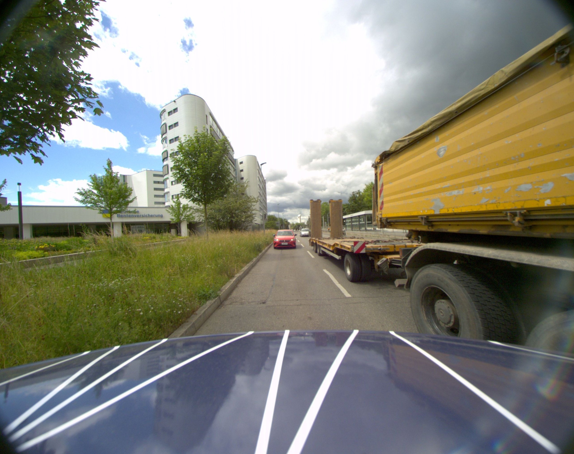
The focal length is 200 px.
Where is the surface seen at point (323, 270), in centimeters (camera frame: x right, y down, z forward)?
(143, 168, 789)

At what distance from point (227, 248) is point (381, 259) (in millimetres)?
6122

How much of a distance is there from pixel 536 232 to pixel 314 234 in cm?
1305

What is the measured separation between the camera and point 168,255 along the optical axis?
271 inches

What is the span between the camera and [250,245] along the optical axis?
11661 millimetres

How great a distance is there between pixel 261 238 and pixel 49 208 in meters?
34.0

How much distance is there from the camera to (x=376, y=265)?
524 cm

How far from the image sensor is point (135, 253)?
6133 millimetres

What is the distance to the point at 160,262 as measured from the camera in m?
5.99

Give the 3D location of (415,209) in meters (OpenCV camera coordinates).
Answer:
(1.53, -0.20, 2.43)

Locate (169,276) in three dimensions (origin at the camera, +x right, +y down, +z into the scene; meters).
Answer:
(-3.19, 1.34, 5.53)

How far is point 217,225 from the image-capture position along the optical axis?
21.0 meters

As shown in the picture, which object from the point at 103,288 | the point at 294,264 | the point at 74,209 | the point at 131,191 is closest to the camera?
the point at 103,288

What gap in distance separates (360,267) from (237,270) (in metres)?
4.18

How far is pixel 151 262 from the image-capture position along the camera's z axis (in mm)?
5607

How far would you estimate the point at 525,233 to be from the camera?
4.49ft

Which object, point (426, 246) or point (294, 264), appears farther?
point (294, 264)

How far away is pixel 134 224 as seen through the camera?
131ft

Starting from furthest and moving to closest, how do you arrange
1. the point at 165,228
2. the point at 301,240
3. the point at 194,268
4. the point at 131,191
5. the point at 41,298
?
the point at 165,228 → the point at 301,240 → the point at 131,191 → the point at 194,268 → the point at 41,298

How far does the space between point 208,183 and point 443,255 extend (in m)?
11.7

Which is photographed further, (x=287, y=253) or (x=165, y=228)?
(x=165, y=228)

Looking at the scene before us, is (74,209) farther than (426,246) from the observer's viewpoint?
Yes

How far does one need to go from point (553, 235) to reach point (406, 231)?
5.15 ft
